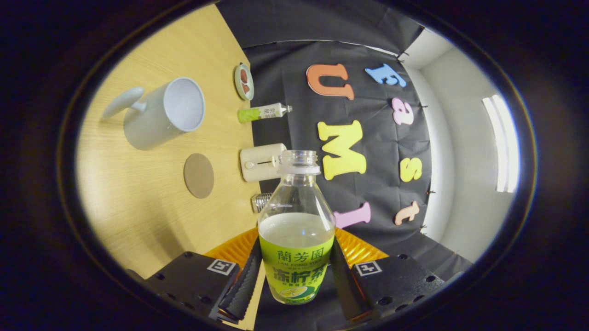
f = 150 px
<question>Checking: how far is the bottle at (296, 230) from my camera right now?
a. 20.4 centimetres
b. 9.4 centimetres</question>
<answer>b.</answer>
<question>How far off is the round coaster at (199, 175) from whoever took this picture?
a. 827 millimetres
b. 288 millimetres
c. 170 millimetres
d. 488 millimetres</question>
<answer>b.</answer>
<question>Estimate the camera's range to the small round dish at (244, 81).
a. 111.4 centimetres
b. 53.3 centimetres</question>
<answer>b.</answer>
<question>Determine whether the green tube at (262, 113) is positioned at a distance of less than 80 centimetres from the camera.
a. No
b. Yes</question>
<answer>b.</answer>
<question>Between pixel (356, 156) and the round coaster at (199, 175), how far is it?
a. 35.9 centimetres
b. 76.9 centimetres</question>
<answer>b.</answer>
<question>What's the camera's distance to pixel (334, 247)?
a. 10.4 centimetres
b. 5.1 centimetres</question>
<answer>a.</answer>
